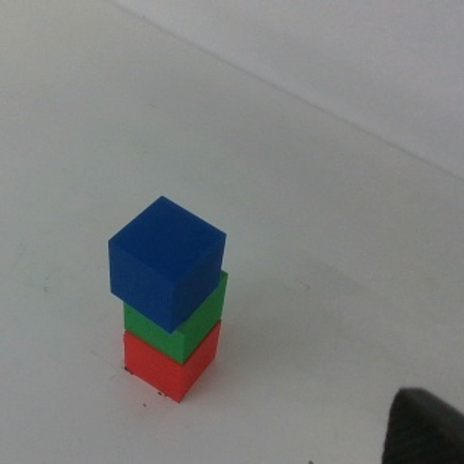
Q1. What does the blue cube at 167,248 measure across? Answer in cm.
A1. 6.8 cm.

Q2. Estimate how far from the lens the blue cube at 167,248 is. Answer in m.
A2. 0.373 m.

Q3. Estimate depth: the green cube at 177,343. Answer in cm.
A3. 41.9 cm.

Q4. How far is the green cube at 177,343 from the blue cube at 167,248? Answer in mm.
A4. 75 mm.

